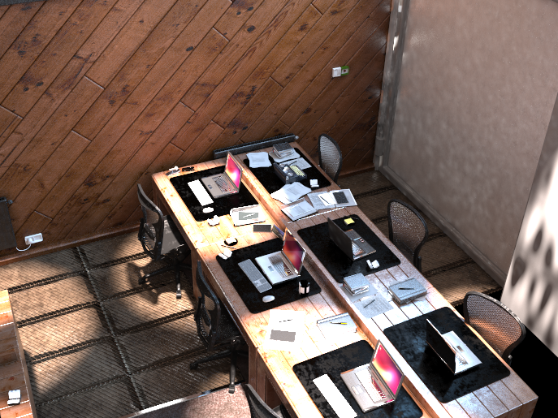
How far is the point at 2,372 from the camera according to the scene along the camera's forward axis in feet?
18.2

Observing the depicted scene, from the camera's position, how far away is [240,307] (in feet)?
20.2

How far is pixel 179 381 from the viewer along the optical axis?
254 inches

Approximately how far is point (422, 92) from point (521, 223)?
76.0 inches

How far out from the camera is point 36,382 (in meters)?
6.40

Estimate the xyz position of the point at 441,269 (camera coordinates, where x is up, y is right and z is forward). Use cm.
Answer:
(-65, 176, 776)

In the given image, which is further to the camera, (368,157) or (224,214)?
(368,157)

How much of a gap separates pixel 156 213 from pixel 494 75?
3516 millimetres

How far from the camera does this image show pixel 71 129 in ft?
23.7

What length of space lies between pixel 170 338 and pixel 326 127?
3.24m

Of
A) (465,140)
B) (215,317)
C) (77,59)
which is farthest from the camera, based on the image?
(465,140)

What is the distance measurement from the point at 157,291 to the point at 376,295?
7.67 feet

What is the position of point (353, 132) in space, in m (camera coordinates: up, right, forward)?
(0.94, 0.93, 8.87)

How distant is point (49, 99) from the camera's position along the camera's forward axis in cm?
693

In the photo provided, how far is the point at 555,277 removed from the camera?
636 cm

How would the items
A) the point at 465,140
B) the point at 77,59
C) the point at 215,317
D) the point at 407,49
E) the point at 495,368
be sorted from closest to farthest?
the point at 495,368
the point at 215,317
the point at 77,59
the point at 465,140
the point at 407,49

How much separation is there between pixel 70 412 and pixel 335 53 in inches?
182

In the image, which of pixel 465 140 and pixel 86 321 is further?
pixel 465 140

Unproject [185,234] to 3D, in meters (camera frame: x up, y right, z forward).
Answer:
(-0.25, -0.91, 7.04)

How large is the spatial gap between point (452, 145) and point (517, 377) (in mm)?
2996

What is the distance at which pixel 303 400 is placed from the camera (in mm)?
5372

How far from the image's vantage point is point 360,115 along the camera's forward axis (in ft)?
28.7
